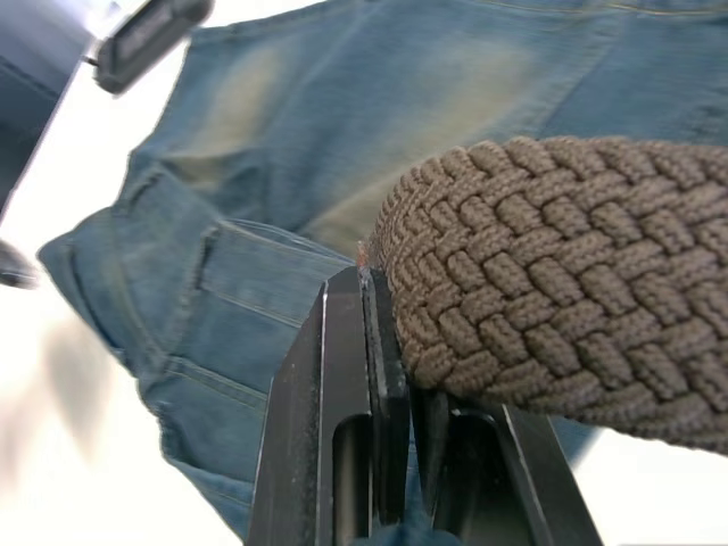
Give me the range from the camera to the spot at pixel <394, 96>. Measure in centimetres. ~31.4cm
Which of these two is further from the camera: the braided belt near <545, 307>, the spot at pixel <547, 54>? the spot at pixel <547, 54>
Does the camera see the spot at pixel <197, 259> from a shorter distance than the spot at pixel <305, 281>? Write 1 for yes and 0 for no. 0
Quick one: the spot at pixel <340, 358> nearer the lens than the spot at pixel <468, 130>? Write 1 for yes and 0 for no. 1
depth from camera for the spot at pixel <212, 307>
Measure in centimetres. ~29.5cm
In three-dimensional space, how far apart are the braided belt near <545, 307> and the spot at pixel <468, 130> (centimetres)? ~24.4cm
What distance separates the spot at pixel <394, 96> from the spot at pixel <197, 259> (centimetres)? ~18.1cm
